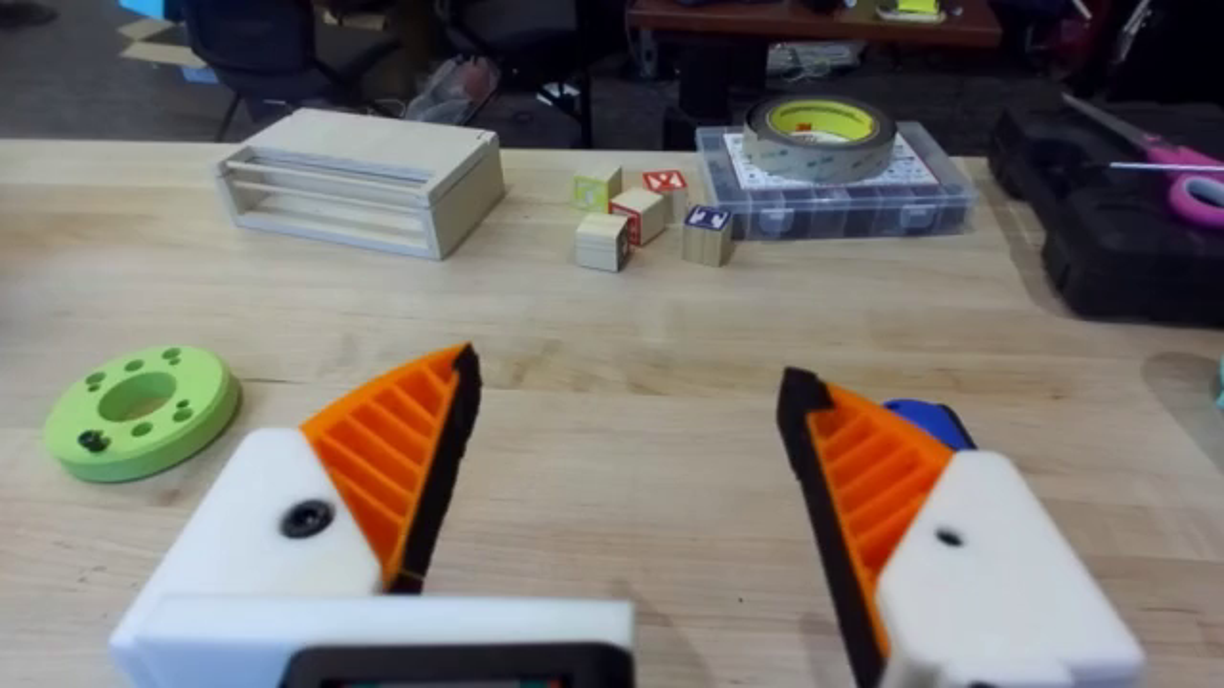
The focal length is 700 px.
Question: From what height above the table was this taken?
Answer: ~11 inches

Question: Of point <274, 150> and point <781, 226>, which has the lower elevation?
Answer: Point <781, 226>

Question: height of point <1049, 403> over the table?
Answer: ~0 inches

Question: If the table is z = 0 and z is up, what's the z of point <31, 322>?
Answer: ~0 inches

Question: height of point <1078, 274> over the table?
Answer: ~1 inch

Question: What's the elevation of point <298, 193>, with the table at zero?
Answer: ~1 inch

